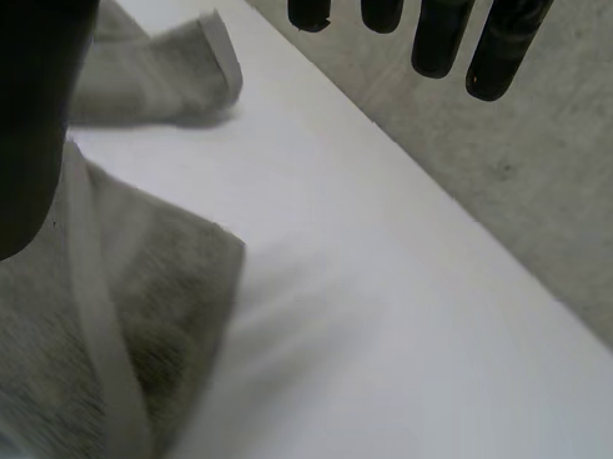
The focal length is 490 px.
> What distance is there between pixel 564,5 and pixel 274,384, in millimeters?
approx. 538 mm
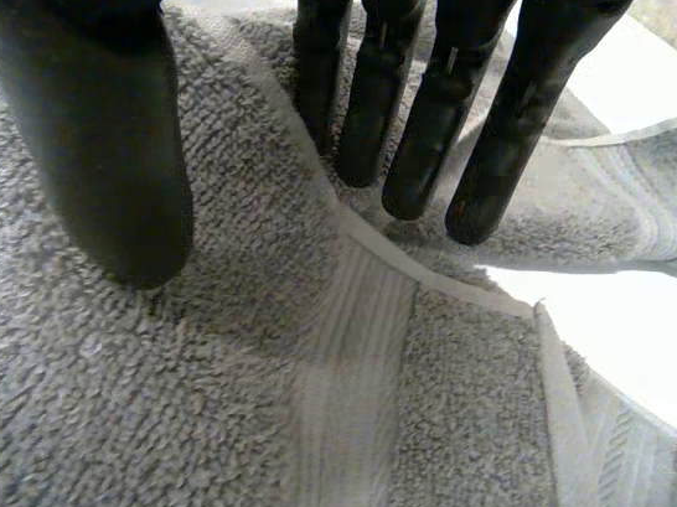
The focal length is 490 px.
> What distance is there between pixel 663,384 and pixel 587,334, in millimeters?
approx. 35 mm
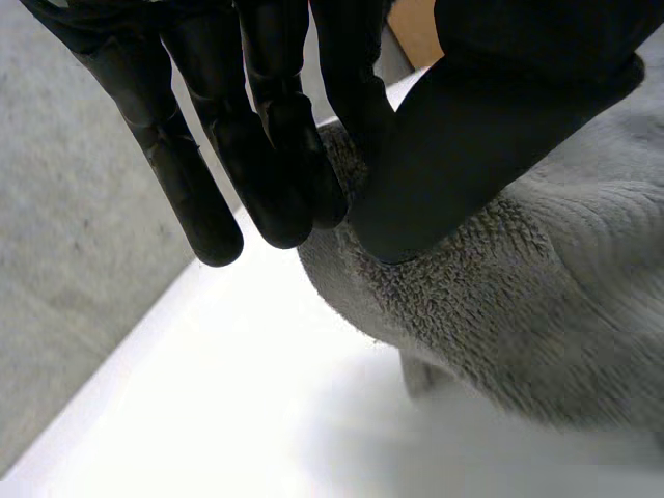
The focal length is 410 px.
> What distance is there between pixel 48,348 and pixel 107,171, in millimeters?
approx. 292 mm
